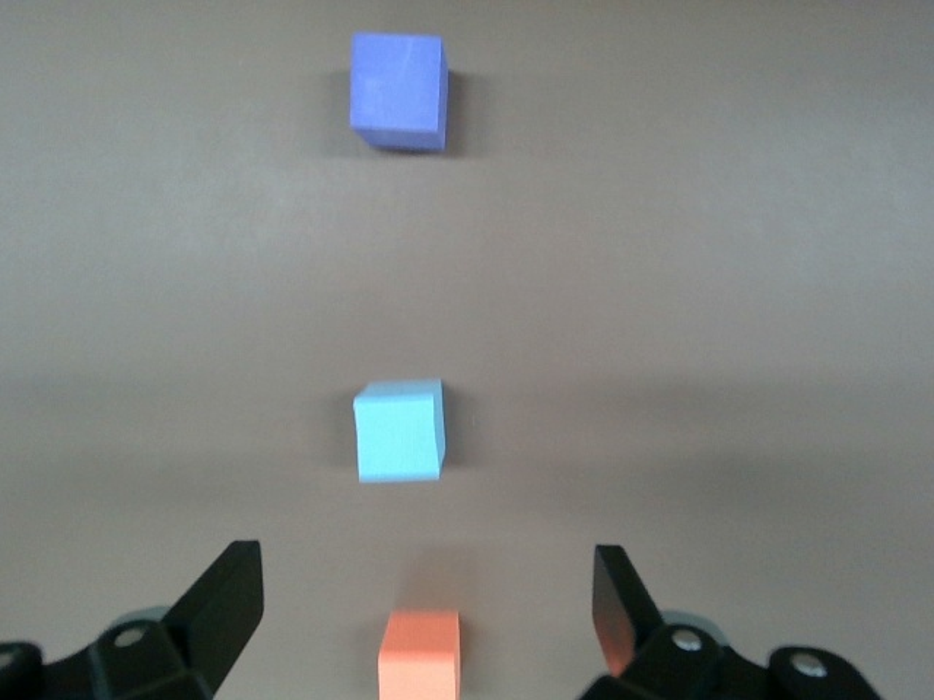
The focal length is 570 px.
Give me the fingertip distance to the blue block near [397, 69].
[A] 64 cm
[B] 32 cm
B
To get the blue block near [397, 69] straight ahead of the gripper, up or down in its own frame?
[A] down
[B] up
B
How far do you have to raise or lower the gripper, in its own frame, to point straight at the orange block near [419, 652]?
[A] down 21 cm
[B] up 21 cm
A
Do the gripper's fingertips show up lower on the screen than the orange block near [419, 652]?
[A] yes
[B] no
B
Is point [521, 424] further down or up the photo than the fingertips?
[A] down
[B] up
B
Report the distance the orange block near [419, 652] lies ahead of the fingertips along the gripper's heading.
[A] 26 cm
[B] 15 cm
A
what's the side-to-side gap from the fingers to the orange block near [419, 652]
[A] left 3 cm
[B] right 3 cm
A
